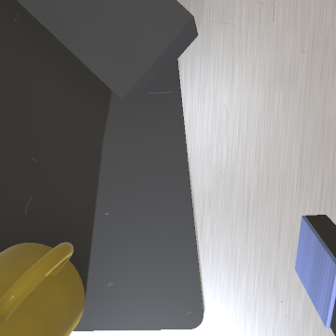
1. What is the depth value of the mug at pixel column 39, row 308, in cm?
22.9 cm, roughly.
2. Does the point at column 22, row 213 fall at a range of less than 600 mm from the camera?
Yep
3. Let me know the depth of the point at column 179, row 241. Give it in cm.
Estimated at 27.4 cm.
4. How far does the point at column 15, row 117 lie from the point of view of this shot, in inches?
I'd estimate 11.0 in.
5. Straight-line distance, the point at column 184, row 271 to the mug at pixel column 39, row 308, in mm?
That's roughly 105 mm.
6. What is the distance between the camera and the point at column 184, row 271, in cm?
That's 27.7 cm.
